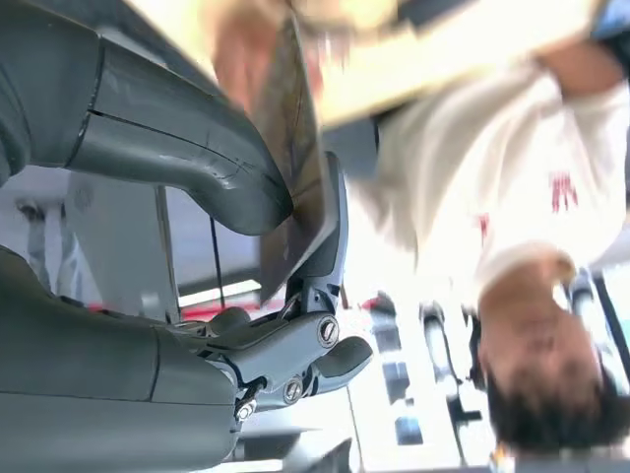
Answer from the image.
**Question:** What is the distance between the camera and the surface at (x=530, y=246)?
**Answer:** Close to 79.0 centimetres.

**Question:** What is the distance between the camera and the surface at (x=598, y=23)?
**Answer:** Close to 55.7 centimetres.

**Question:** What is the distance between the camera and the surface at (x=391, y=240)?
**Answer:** Close to 79.7 centimetres.

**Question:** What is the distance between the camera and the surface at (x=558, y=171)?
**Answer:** Close to 78.6 centimetres.

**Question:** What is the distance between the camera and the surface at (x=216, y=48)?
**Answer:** Close to 41.7 centimetres.

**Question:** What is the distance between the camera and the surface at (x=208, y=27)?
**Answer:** Close to 39.4 centimetres.

